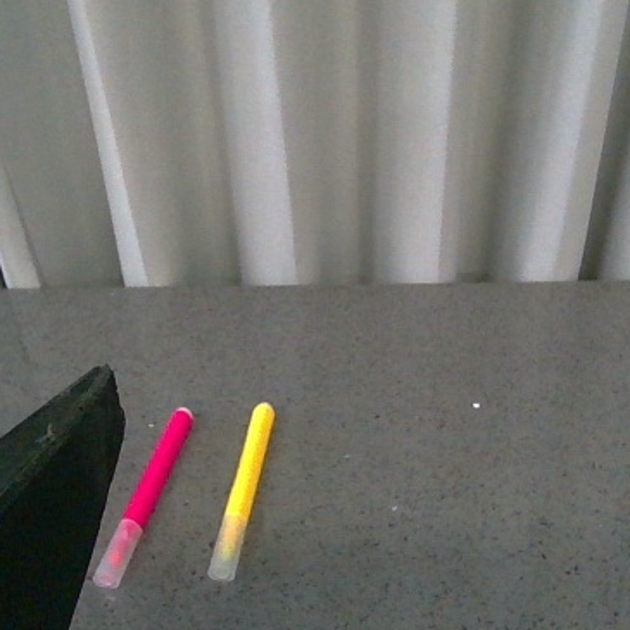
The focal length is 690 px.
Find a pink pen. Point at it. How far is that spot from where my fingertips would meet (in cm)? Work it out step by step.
Where the fingertips would meet: at (389, 390), depth ≈ 10.0 cm
Pink pen: at (111, 572), depth ≈ 38.5 cm
Ahead = object depth - fingertip depth = 38.5 - 10.0 = 28.5 cm
Right of the fingertips ≈ -13.4 cm
Down from the fingertips ≈ 16.7 cm
Distance = √(ahead² + right² + down²) = √(28.5² + (-13.4)² + 16.7²) = 35.6 cm
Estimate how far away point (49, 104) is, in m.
0.628
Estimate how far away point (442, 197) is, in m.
0.619
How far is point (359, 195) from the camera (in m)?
0.693
